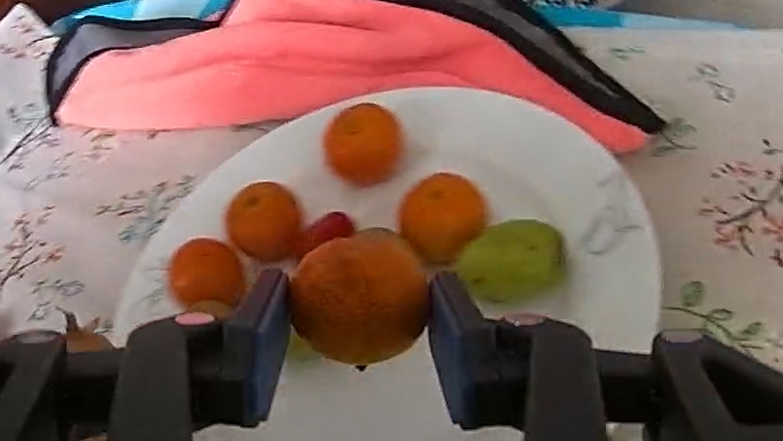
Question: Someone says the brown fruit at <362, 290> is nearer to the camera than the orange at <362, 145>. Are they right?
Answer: yes

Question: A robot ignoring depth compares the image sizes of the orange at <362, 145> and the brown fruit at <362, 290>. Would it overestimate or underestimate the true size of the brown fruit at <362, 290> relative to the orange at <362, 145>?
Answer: overestimate

